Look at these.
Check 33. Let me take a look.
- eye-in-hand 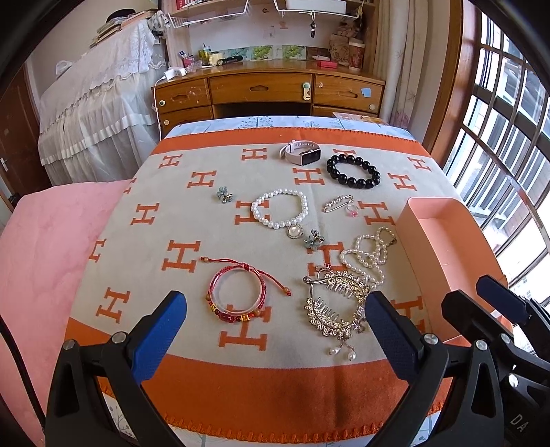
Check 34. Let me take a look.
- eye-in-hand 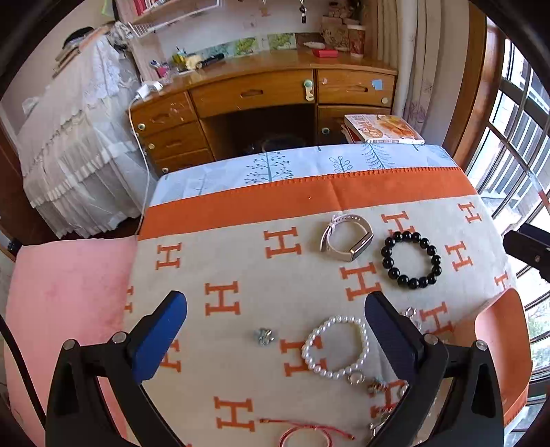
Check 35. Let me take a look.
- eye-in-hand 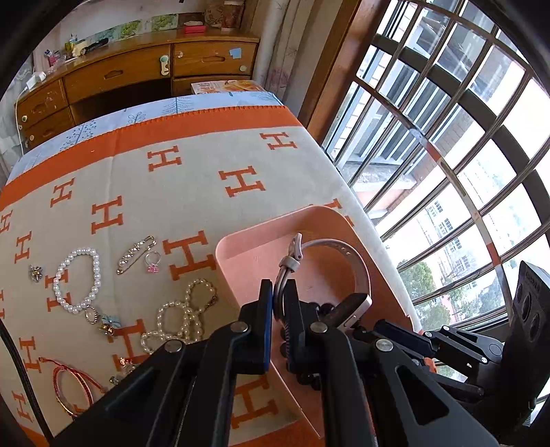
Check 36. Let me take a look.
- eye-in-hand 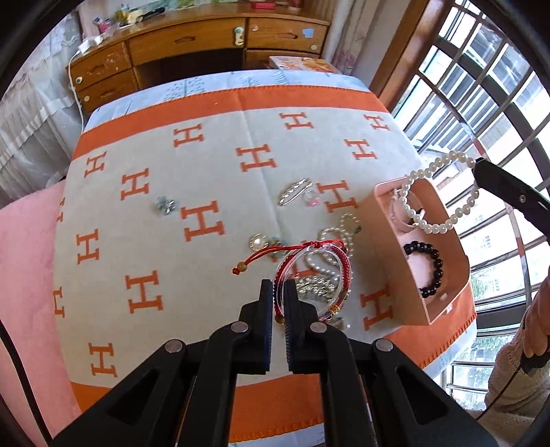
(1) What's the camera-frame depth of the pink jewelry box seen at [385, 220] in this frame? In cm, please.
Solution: about 21.5 centimeters
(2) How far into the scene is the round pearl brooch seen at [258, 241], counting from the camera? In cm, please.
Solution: about 23.5 centimeters
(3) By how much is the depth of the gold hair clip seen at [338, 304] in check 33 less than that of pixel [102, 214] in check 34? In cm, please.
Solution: 88.0 centimeters
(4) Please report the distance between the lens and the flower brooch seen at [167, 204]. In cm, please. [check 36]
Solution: about 23.4 centimeters
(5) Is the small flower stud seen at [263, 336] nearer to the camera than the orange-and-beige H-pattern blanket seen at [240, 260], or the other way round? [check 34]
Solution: the small flower stud
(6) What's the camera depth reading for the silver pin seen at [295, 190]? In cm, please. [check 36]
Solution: about 26.3 centimeters
